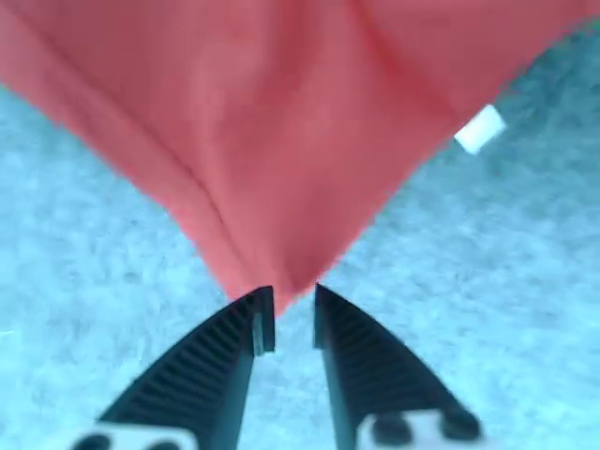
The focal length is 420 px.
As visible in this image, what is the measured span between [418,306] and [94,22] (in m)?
0.156

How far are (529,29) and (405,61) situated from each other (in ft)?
0.128

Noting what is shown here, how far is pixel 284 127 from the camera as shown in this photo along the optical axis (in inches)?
5.78

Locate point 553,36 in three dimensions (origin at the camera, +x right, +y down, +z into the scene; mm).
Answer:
(81, -60, 134)

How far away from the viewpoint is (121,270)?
17.0 cm

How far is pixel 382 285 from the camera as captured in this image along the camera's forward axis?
170 mm

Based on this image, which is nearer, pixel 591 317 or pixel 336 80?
pixel 336 80

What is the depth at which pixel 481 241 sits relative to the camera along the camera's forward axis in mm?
163

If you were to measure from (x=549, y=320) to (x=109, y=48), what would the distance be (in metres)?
0.194

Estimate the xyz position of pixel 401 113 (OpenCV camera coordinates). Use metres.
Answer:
(0.035, -0.038, 0.144)

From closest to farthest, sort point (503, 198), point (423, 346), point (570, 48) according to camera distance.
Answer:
point (570, 48), point (503, 198), point (423, 346)

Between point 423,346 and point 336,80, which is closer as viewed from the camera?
point 336,80

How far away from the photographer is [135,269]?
17.0cm

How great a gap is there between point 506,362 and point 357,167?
109 millimetres

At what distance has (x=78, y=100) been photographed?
0.145m

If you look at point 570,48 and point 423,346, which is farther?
point 423,346

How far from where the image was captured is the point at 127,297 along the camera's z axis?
175 mm

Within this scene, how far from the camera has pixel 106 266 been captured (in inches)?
6.67

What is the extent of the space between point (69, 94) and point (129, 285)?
7.5 centimetres

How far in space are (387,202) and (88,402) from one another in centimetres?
16.3

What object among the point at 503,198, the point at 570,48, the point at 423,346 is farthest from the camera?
the point at 423,346

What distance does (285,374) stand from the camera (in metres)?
0.187

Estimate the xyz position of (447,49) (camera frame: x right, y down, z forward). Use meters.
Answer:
(0.048, -0.057, 0.136)
